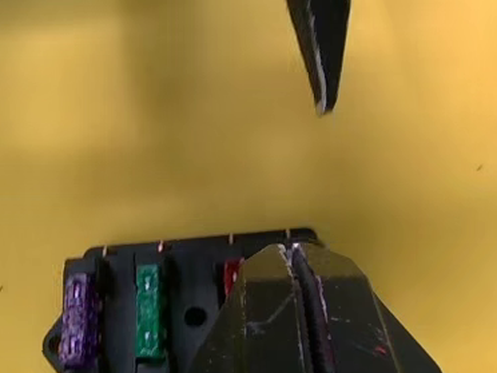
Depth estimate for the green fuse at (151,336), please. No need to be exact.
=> I'd estimate 12 centimetres.
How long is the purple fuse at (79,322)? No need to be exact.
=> Estimated 2 centimetres.
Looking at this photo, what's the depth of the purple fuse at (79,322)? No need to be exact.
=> Approximately 12 centimetres.
